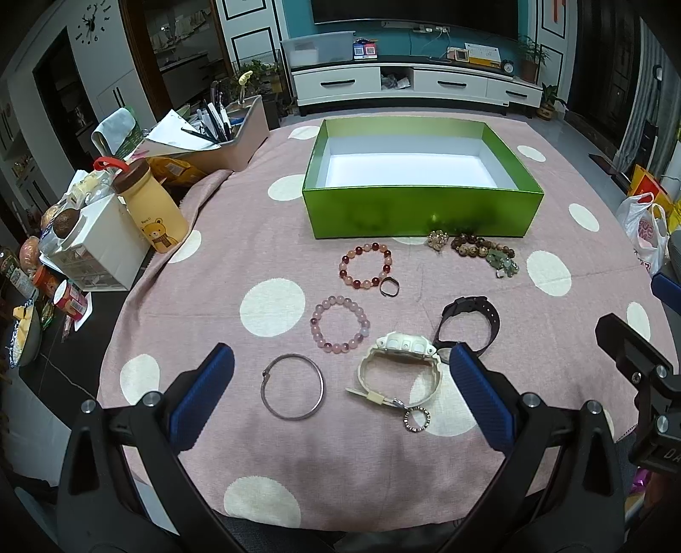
**Question:** Estimate how far from the lens the spot at x=174, y=309 is. Reply in plain English.
**Answer:** The spot at x=174, y=309 sits about 276mm away.

**Question:** how far the spot at x=180, y=83 from the spot at x=488, y=405
Reply in plain English.
**Answer:** They're about 3655mm apart.

**Question:** Is the camera more than 100mm away from the spot at x=488, y=405? Write 1 for yes and 0 for no.
**Answer:** 0

**Question:** The spot at x=530, y=302 is how far from the spot at x=265, y=338? Reply in plain English.
**Answer:** Roughly 284mm in a straight line.

**Question:** Where along the depth axis is the spot at x=433, y=66, counting from the camera? Reply in plain English.
**Answer:** 1341mm or so.

**Question:** Estimate how far from the lens the spot at x=530, y=302 is. Reply in plain English.
**Answer:** Around 230mm.

**Question:** The spot at x=174, y=309 is how far from the spot at x=433, y=66? Reply in plain English.
**Answer:** Roughly 2022mm in a straight line.

**Question:** Which has more distance from the camera: the spot at x=180, y=83 or the spot at x=265, y=338? Reply in plain English.
**Answer:** Probably the spot at x=180, y=83.

